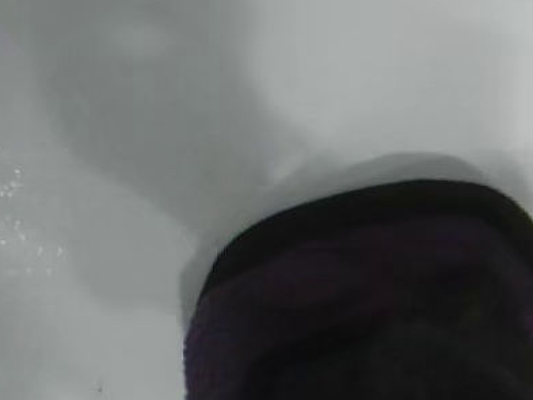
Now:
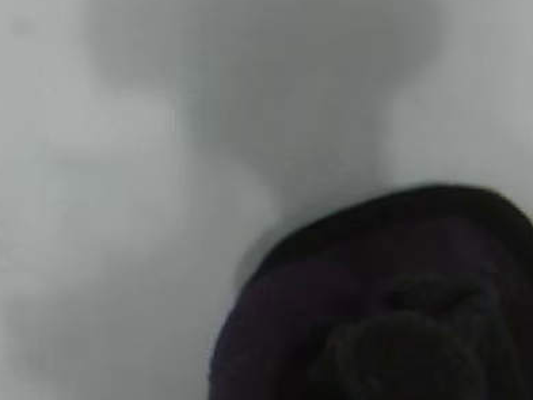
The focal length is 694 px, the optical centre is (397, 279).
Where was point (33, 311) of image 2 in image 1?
out of view
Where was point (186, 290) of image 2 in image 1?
out of view
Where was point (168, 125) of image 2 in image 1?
out of view
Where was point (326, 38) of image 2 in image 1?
out of view
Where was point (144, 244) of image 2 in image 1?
out of view
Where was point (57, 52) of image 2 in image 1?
out of view
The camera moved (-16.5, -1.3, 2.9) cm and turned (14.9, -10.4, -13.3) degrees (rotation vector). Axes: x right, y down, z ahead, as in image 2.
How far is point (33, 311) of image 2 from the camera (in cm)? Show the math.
In image 1: out of view, so can't triangulate
Depth by eye ≈ 19.6 cm
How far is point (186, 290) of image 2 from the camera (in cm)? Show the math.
In image 1: out of view, so can't triangulate
Depth by eye ≈ 18.5 cm
